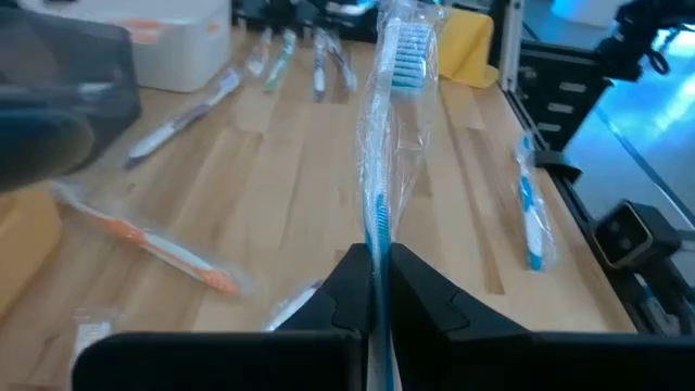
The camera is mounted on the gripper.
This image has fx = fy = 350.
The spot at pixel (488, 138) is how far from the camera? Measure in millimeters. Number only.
427

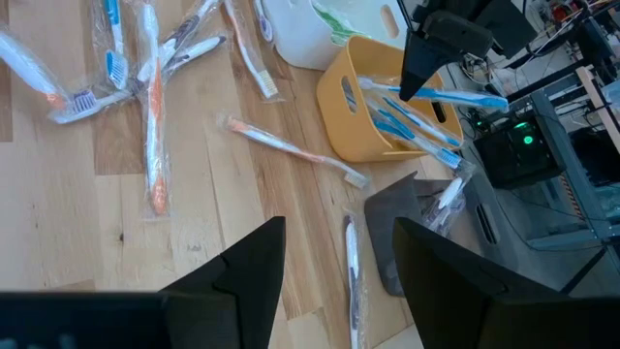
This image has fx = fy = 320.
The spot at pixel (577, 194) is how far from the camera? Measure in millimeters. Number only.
2402

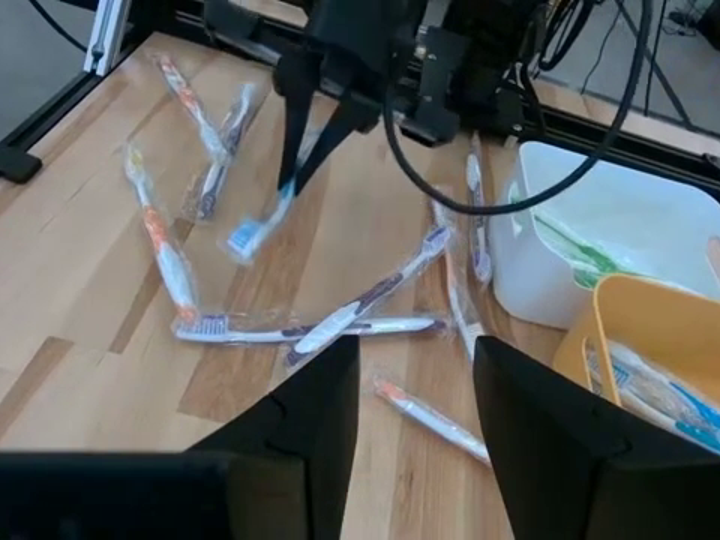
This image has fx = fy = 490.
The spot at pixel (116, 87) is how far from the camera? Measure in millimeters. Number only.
456

